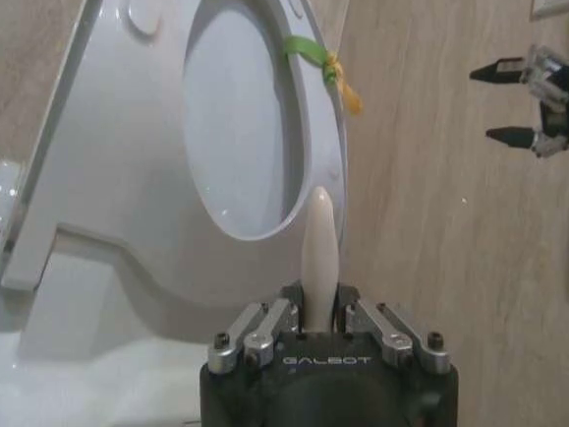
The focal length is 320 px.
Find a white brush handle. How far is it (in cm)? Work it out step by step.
Location: (321, 256)
Edge pixels: (302, 259), (338, 259)
Size in the image = 338 − 302 = 36 px
Physical size ≈ 2.1 cm
Distance = focal length × physical size ÷ size in the image = 320 × 2.1 ÷ 36 = 18.7 cm
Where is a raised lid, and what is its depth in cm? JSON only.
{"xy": [117, 143], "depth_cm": 28.7}
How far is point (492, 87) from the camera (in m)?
0.726
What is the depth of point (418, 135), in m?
0.818
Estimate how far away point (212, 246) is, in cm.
36.8
